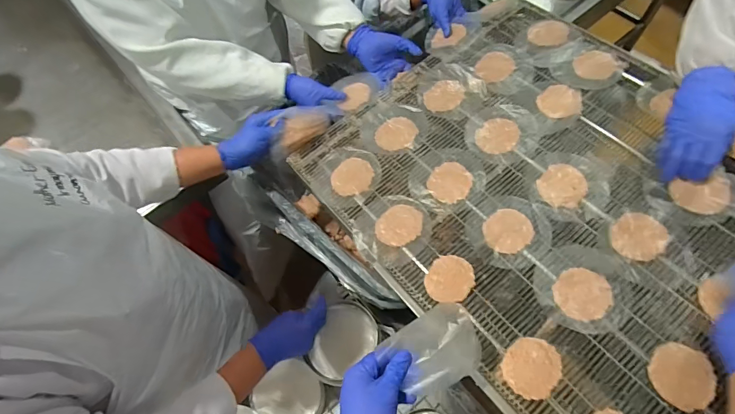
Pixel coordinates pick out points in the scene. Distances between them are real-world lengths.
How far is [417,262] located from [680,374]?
351 mm

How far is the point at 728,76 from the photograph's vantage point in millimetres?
596

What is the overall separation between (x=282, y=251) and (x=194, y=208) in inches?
13.89

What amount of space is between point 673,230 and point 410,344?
1.407 feet

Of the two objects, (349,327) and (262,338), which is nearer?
(262,338)

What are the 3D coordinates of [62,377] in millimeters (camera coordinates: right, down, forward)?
(-319, 178, 430)

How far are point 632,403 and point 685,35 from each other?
54.8 cm

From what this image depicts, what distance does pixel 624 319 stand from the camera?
54.3cm

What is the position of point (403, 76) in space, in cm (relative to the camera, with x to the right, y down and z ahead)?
(7.4, -26.8, 84.5)

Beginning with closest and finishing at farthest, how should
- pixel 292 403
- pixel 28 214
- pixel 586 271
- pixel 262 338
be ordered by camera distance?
pixel 28 214 < pixel 586 271 < pixel 262 338 < pixel 292 403

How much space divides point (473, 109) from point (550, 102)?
5.26 inches

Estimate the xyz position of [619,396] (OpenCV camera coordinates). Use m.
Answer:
(0.317, 0.239, 0.517)

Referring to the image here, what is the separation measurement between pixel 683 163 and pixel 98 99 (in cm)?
143.0

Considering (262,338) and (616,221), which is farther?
(262,338)

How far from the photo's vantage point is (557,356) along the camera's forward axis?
0.536 metres

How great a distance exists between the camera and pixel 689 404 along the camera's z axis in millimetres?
489

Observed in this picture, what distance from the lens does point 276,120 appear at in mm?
759

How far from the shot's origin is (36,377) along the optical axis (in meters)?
0.404

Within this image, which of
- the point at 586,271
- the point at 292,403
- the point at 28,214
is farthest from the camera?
the point at 292,403

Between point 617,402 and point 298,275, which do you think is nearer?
point 617,402

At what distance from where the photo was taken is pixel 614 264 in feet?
1.893

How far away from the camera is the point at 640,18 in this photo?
1918mm

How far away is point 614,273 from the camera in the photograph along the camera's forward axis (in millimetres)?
570
